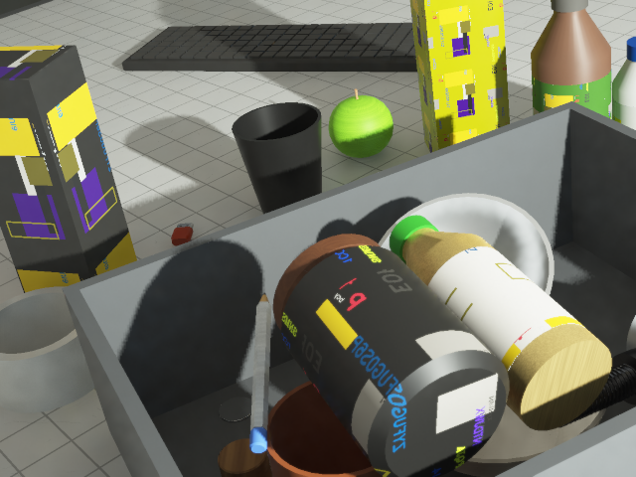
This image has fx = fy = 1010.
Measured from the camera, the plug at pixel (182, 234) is 91 cm away.
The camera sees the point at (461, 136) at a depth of 93 cm.
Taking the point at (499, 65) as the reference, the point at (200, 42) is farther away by 43 cm.
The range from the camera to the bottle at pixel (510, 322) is 52 cm.
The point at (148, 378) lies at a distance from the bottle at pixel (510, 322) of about 27 cm.
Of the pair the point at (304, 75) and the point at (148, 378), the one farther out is the point at (304, 75).
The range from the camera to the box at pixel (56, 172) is 73 cm.
